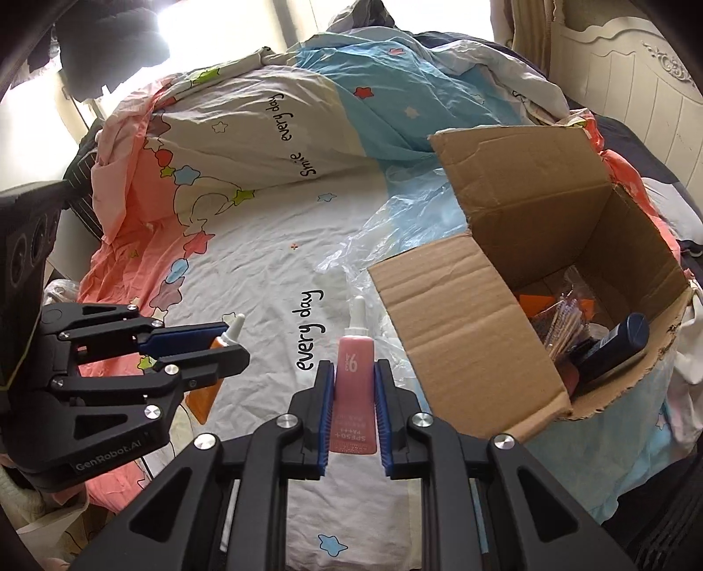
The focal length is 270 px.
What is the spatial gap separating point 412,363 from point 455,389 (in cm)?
2.7

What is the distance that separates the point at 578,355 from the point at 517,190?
0.174 metres

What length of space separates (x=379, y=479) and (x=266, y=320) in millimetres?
246

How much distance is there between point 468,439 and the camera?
0.072 m

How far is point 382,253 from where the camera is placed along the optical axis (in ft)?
1.199

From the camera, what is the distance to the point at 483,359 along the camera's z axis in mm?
130

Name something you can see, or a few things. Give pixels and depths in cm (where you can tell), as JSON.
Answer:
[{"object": "open cardboard box", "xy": [466, 347], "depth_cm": 13.6}, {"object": "pink sunscreen tube", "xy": [354, 400], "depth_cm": 11.2}, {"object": "dark blue bottle", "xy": [615, 347]}]

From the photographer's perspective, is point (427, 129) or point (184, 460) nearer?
point (184, 460)

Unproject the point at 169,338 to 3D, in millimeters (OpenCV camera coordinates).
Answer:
(-101, 21, 124)

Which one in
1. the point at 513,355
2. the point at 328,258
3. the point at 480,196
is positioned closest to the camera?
the point at 513,355

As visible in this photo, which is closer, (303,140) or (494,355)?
(494,355)

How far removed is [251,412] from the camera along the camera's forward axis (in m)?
0.293

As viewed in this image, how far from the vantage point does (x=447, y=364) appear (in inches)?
5.27

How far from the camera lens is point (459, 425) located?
0.114m

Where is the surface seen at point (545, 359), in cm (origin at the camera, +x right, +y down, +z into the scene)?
(10.9, 3.3, 12.1)

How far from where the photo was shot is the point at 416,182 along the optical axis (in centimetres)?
43.7

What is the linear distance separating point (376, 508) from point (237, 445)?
231 mm

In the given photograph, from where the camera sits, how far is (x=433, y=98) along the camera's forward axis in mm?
379
